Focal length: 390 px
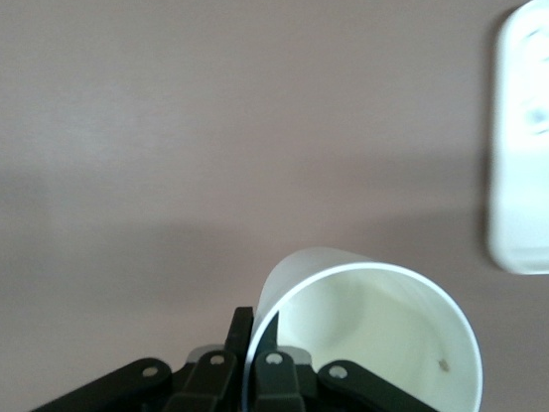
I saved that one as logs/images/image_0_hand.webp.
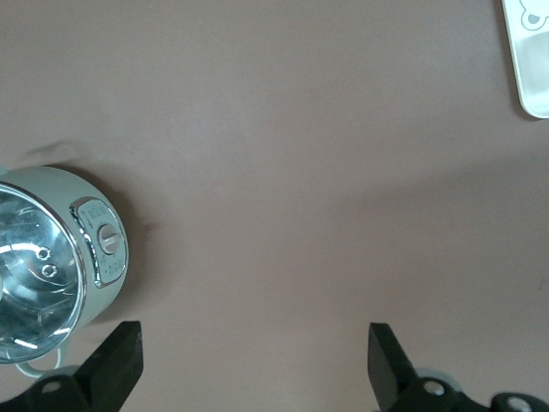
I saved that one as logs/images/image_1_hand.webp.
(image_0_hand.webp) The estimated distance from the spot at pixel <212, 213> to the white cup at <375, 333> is 17.7 cm.
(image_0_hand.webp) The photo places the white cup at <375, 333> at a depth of 19.5 cm.
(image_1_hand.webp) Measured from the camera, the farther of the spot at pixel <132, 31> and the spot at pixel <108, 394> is the spot at pixel <132, 31>.
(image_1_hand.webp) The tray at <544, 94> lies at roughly 51.0 cm from the camera.
